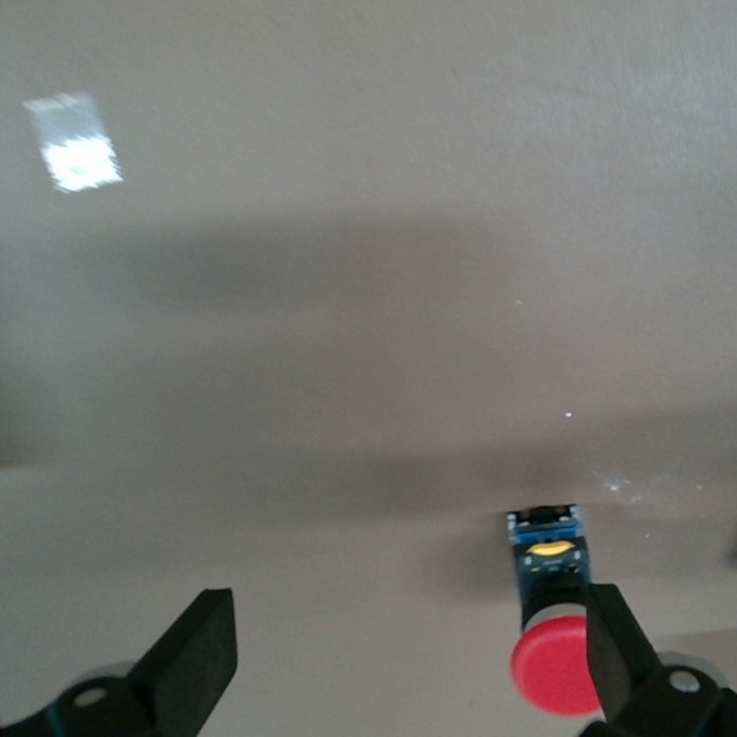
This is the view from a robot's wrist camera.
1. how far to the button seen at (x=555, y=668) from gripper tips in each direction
4.4 cm right / 3.5 cm down / 2.4 cm forward.
